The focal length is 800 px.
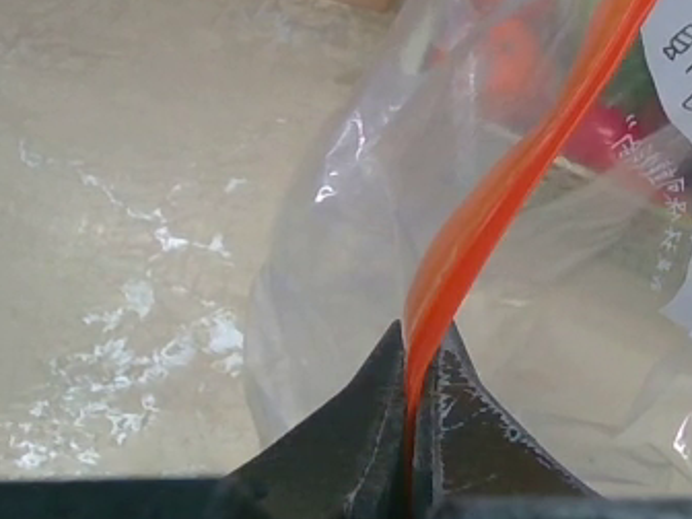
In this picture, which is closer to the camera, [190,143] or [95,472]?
[95,472]

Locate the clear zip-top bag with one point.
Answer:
[623,233]

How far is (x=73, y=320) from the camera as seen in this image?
43.2 cm

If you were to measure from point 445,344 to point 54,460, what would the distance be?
33.0cm

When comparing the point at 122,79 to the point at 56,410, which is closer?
the point at 56,410

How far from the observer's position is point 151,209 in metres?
0.459

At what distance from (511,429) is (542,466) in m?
0.013

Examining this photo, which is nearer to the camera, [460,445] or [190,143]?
[460,445]

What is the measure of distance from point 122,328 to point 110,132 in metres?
0.114

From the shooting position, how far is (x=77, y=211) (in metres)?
0.451

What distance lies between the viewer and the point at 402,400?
104 millimetres

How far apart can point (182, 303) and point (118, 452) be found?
7.9cm

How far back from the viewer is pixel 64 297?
435 mm

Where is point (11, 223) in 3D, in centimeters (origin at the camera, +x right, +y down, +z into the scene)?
(-17.1, -2.0, 44.3)

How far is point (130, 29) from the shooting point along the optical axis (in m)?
0.495

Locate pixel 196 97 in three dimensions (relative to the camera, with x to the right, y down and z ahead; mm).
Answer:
(-87, -97, 487)

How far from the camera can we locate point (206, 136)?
0.480m

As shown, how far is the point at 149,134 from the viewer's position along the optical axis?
1.554 feet
